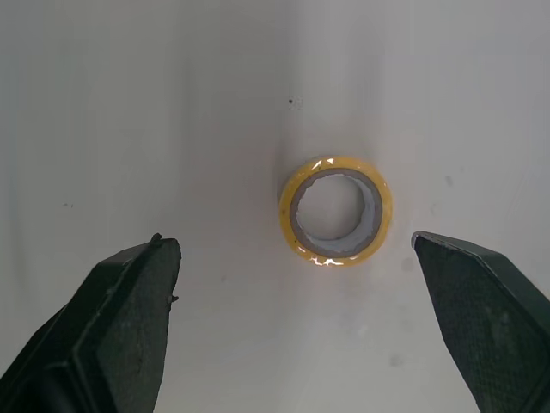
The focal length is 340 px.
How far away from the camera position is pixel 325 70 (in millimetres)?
132

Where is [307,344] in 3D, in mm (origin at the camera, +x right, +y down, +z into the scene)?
(14, 61, 149)

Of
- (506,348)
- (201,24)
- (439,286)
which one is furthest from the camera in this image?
(201,24)

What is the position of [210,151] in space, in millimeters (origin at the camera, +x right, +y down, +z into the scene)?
(-27, -22, 138)

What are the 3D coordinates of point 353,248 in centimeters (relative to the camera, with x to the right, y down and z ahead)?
(3.1, 1.7, 13.6)

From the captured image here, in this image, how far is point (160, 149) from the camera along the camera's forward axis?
0.138 metres

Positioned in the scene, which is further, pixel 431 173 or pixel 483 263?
pixel 431 173

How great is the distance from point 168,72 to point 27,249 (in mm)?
99

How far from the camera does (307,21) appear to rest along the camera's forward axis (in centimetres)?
12.9

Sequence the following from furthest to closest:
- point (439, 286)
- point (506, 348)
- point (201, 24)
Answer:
1. point (201, 24)
2. point (439, 286)
3. point (506, 348)

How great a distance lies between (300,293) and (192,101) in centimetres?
9.2

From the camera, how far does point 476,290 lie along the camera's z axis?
7.1 centimetres

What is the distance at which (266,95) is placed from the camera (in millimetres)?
134

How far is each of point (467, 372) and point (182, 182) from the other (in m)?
0.114

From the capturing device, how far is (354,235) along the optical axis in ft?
0.458

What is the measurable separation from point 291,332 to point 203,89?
10.9 cm

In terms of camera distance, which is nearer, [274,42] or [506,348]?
[506,348]

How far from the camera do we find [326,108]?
0.441 feet

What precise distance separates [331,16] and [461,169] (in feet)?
0.258

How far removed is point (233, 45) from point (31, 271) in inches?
5.17

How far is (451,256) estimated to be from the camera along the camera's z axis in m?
0.080

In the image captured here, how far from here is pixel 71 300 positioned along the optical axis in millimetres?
61
